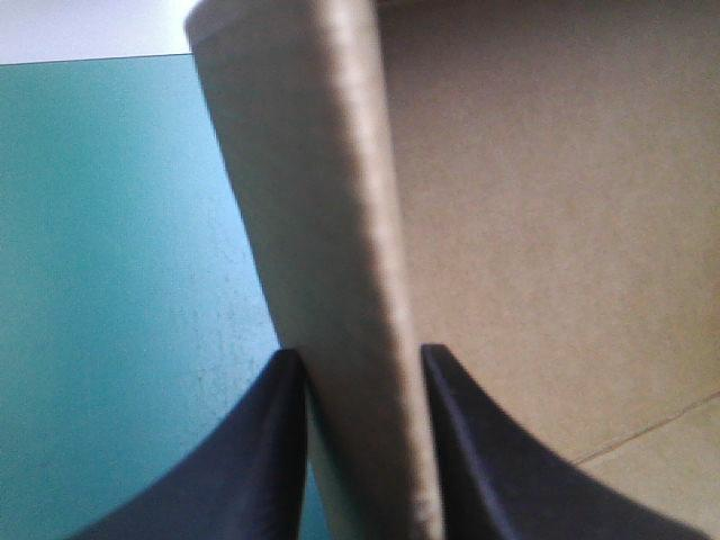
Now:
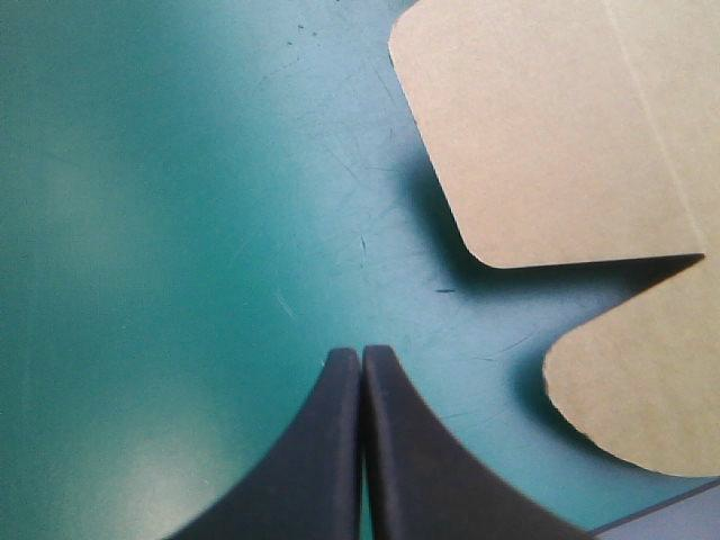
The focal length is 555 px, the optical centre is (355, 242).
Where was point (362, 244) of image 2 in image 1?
out of view
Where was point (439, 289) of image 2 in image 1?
out of view
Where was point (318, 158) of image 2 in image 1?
out of view
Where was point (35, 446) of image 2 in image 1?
out of view
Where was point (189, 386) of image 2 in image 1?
out of view
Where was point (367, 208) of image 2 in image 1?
out of view
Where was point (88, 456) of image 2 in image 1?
out of view
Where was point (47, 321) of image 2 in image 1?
out of view
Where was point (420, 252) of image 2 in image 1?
out of view
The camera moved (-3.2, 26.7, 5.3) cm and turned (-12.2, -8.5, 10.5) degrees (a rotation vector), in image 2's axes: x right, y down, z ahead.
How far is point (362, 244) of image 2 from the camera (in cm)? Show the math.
In image 1: out of view, so can't triangulate
Depth ~ 31.2 cm
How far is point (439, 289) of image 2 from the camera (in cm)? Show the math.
In image 1: out of view, so can't triangulate
Depth ~ 30.0 cm
